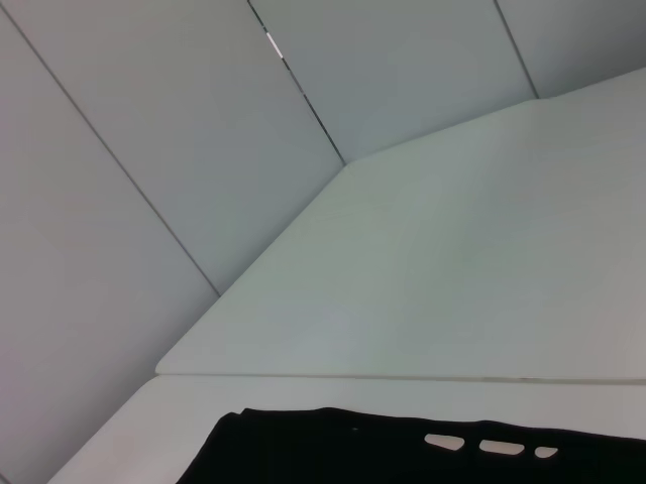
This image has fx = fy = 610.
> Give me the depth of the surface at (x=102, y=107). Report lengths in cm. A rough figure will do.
90
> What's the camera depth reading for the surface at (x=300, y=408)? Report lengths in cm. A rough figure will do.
59
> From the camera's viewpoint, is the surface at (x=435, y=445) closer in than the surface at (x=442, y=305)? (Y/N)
Y
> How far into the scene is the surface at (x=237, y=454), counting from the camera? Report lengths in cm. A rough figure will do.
57
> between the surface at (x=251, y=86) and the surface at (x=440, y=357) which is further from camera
surface at (x=251, y=86)
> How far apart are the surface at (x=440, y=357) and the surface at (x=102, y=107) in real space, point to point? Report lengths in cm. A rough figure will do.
64
